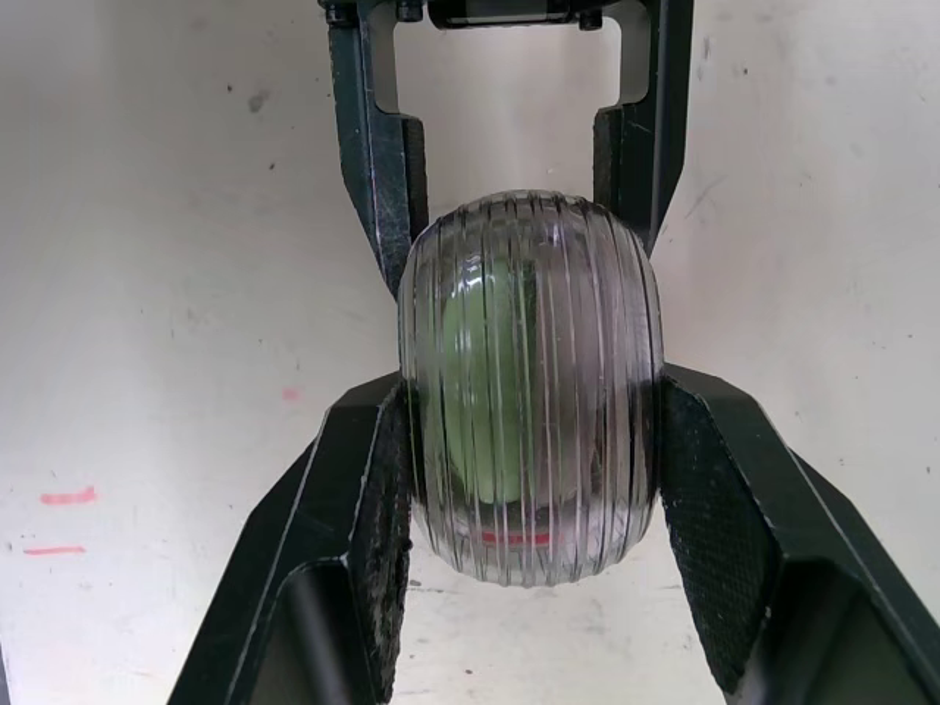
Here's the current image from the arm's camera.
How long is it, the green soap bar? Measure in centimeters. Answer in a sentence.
At full length, the green soap bar measures close to 3.4 centimeters.
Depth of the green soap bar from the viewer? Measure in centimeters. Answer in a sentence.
From the look of it, the green soap bar is 8.4 centimeters from the camera.
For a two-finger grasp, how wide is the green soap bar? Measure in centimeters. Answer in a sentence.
Side to side, the width of the green soap bar is about 1.2 centimeters.
